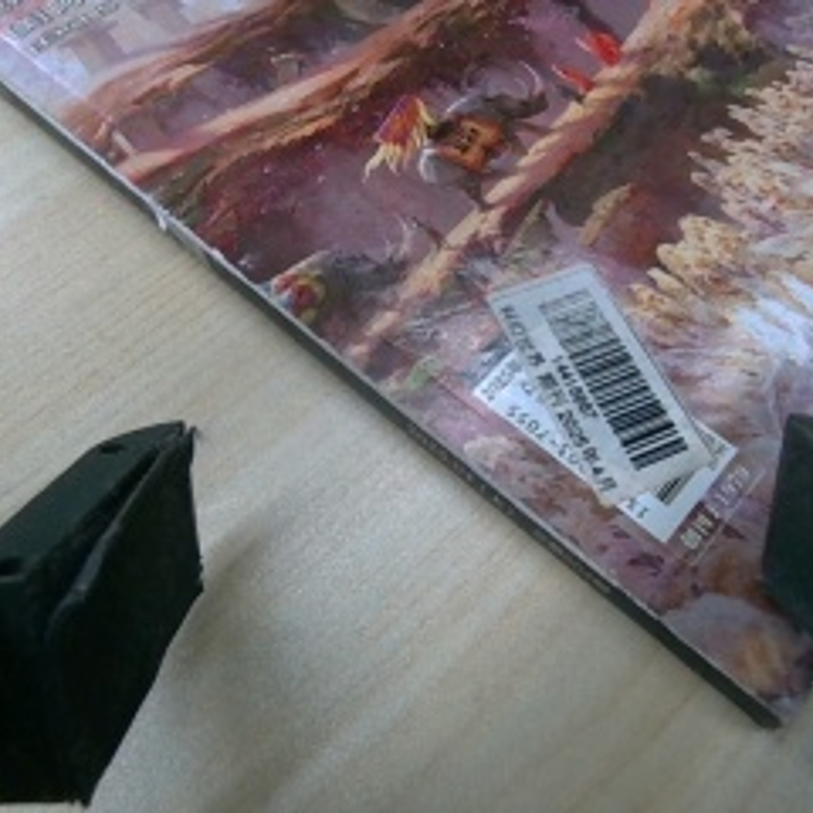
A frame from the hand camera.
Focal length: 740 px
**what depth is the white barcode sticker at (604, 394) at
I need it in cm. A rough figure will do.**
The depth is 11 cm.

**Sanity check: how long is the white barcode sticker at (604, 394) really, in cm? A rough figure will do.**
Somewhere around 4 cm.

